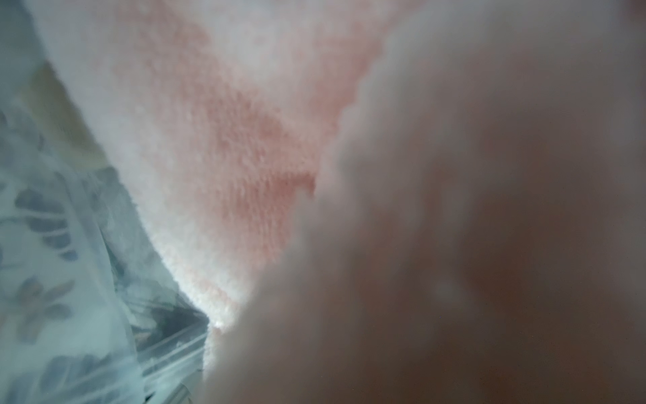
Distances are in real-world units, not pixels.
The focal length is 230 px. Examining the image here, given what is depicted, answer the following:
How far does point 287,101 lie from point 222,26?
22 millimetres

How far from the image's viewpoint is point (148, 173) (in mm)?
64

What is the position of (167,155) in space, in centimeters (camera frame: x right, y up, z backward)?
(-4.0, 1.1, -6.2)

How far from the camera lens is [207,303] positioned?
0.257 feet

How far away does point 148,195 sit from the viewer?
0.07 metres

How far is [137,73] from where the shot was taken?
60 mm

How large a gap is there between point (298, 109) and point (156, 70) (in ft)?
0.13

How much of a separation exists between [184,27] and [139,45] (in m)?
0.01

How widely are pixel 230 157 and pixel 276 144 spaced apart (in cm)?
1.3

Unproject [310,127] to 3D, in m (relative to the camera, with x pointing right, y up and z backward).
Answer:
(-0.001, 0.019, -0.065)

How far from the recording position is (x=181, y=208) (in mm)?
69

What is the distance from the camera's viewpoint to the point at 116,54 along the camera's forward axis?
0.06 metres

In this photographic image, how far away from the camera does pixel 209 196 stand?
0.07 meters

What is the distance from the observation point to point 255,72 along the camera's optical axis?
0.199 feet

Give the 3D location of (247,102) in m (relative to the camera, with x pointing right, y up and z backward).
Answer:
(-0.018, 0.023, -0.060)

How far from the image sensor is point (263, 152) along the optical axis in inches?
2.47

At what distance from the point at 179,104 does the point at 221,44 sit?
1.8cm
